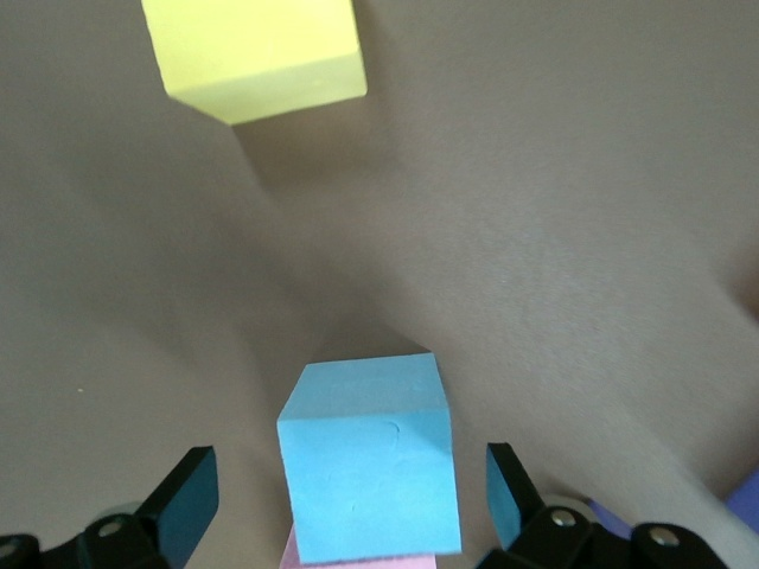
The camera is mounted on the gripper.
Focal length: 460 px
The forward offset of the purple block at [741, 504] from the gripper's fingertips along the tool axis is 5.2 centimeters.
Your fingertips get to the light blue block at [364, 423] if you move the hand 0.5 centimeters right, 1.2 centimeters up and 0.2 centimeters back.
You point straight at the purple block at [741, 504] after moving 18.7 centimeters right and 5.4 centimeters down.
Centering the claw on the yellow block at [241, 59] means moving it 3.3 centimeters left and 13.1 centimeters up.
